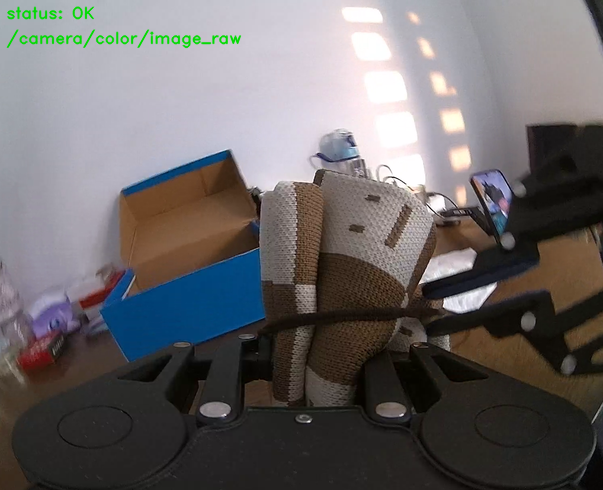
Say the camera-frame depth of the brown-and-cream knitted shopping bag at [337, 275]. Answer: 0.083 meters.
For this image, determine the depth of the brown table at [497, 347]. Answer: 0.238 meters.
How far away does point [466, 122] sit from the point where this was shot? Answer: 0.894 meters.
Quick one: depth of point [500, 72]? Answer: 0.843 meters.
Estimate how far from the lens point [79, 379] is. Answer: 0.358 meters.
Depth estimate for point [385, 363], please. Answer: 0.080 meters.
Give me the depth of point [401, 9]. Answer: 0.721 meters.
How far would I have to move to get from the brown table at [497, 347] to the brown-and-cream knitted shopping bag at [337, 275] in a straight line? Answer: 0.259 meters.
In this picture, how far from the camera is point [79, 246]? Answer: 0.597 meters.
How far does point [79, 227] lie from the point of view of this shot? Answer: 0.589 meters.
